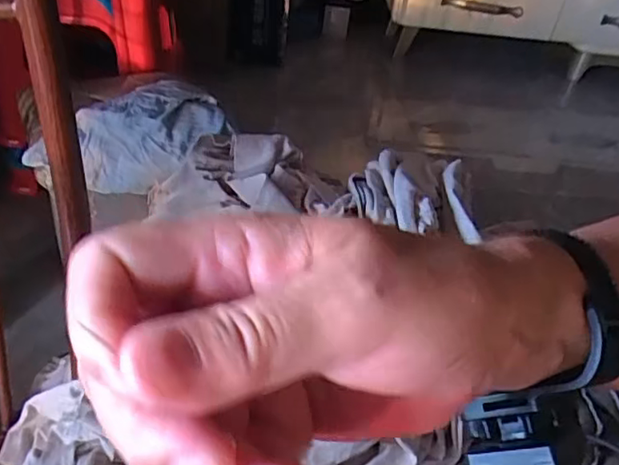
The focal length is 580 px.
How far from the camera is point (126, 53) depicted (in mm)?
1078

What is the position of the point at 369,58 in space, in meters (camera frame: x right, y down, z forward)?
(0.181, -0.531, 1.774)

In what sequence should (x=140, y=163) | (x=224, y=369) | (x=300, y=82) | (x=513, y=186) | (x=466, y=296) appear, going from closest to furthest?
(x=224, y=369) → (x=466, y=296) → (x=140, y=163) → (x=300, y=82) → (x=513, y=186)

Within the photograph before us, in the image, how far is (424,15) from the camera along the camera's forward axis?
1.609m

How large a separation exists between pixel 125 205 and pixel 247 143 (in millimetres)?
225

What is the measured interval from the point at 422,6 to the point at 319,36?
30.3cm

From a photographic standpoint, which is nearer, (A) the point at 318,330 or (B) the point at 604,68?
(A) the point at 318,330

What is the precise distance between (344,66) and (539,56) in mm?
539

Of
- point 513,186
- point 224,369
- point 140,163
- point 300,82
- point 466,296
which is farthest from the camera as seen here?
point 513,186

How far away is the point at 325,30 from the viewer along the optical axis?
170.3cm

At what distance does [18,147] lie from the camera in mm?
1130

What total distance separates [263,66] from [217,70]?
129 mm

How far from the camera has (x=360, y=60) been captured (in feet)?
5.719

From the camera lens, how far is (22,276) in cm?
99.3

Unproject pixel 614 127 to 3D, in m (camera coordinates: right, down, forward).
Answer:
(0.878, -0.301, 1.715)

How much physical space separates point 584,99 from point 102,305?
73.11 inches

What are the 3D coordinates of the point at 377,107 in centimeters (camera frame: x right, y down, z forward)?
(20.9, -38.5, 179.8)

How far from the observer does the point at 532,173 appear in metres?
1.810

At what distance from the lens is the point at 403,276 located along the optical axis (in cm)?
14.8

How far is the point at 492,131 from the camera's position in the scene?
1912mm

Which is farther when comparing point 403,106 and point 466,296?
point 403,106

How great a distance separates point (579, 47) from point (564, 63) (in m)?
0.067

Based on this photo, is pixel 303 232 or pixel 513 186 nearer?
pixel 303 232
